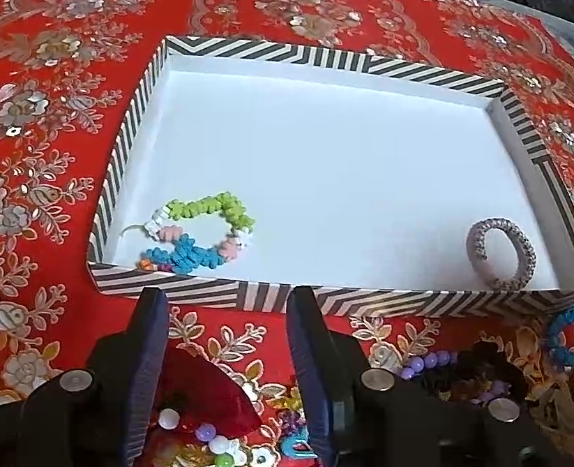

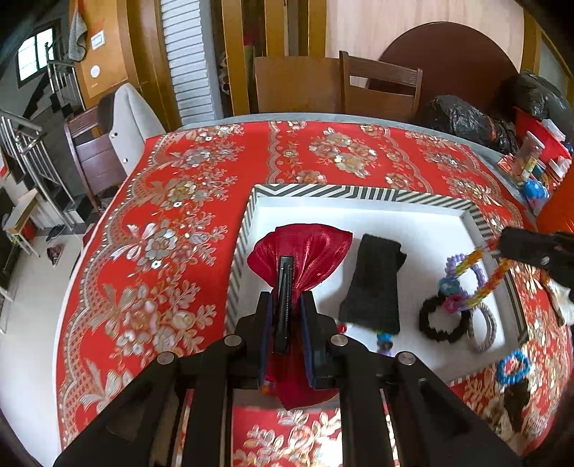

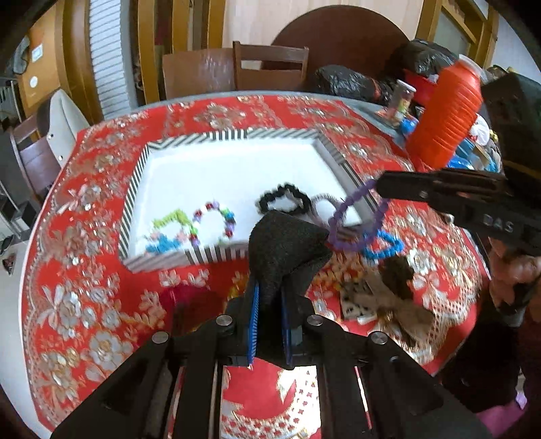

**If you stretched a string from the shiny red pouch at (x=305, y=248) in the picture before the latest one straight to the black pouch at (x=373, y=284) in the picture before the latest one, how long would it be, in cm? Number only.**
8.8

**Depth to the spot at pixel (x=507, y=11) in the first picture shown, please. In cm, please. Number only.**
58.8

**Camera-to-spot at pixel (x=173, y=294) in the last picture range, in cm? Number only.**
18.5

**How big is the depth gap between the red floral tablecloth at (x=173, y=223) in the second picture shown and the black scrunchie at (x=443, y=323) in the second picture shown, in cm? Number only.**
9.4

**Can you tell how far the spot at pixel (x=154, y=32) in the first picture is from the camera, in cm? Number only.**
40.0

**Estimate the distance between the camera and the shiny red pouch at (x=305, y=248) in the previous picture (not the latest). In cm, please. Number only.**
12.8

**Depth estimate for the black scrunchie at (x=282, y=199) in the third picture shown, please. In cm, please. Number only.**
29.5

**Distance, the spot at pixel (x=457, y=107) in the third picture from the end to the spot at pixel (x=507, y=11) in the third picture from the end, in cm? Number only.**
38.3

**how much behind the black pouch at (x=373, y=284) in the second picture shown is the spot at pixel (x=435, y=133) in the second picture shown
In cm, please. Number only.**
32.0

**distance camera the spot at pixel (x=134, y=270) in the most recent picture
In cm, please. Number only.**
20.0

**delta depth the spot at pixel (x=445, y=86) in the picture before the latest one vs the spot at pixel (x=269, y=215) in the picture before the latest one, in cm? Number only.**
40.6

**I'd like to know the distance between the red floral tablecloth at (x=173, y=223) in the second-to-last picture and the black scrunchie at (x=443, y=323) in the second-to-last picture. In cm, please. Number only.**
35.5

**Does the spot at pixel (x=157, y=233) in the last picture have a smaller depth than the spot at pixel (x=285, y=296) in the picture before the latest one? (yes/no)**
no

